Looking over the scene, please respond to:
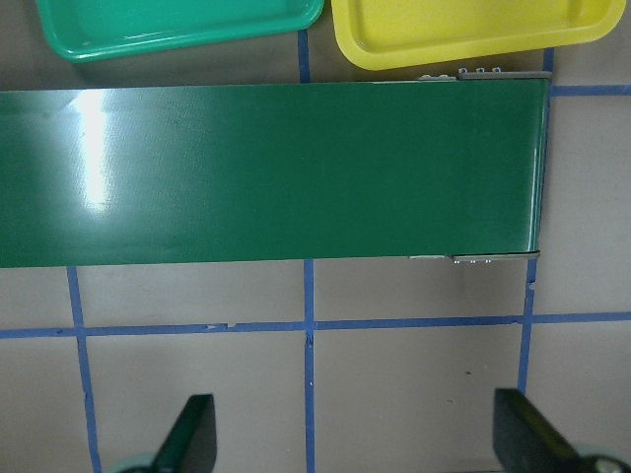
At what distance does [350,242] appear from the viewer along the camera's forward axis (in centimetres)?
40.4

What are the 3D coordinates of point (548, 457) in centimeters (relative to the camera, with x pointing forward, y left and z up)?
(11.1, -5.6, -5.4)

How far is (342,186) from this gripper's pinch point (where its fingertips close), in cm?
25.6

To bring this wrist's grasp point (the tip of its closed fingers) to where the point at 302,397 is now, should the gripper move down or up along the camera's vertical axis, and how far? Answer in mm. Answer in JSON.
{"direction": "down", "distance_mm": 123}

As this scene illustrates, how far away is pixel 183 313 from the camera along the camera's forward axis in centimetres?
48.9

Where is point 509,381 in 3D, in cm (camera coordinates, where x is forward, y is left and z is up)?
(51.6, -21.6, -16.4)

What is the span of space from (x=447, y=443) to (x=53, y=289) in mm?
469

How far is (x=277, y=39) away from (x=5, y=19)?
10.04 inches

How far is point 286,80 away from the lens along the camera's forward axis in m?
0.442

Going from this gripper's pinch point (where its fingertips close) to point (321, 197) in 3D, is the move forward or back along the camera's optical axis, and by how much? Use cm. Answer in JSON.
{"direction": "forward", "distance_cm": 23.7}

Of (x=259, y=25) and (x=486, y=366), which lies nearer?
(x=259, y=25)

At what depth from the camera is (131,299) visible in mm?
485

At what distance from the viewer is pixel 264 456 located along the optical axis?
53.0 cm

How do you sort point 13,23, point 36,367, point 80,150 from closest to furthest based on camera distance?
point 80,150
point 13,23
point 36,367

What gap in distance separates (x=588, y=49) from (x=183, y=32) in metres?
0.385

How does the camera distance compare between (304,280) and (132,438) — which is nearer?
(304,280)

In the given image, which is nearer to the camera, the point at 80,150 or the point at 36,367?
the point at 80,150

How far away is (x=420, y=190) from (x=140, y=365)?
0.351 meters

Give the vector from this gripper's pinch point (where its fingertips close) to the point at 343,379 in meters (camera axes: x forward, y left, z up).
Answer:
(0.350, -0.017, -0.102)

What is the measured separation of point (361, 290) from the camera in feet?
1.601

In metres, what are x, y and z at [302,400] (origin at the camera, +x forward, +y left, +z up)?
(0.515, 0.017, -0.184)

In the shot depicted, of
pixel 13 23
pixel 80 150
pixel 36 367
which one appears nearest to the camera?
pixel 80 150

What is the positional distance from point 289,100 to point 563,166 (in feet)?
0.949

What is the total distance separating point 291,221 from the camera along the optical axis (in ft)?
1.312

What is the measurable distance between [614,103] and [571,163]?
0.228 ft

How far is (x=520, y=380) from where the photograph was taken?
20.31 inches

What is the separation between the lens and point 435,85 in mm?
380
